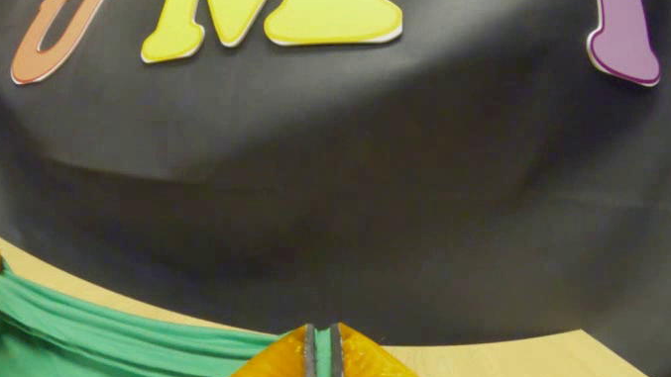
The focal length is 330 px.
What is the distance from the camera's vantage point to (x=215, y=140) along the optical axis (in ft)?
1.02

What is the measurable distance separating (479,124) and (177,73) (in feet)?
1.10

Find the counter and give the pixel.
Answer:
(584,374)

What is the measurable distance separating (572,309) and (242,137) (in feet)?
1.49

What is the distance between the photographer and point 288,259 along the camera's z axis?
1.083ft

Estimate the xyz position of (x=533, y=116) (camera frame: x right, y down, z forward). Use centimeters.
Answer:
(19.4, -7.9, 25.8)

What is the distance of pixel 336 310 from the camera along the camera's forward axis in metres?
0.33

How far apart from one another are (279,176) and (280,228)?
6.2cm

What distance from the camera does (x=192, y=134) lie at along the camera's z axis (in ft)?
1.04

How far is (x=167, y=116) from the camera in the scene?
32.1 centimetres

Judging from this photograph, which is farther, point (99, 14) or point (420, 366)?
point (99, 14)

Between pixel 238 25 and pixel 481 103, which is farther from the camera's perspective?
pixel 238 25

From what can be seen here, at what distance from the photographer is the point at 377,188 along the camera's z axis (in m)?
0.30

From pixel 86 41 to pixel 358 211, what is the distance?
51.6 cm

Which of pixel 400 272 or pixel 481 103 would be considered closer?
pixel 481 103

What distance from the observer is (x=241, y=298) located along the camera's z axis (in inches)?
13.75

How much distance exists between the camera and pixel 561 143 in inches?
10.16

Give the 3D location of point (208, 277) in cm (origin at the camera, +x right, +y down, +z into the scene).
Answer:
(-15.4, 12.4, 35.0)
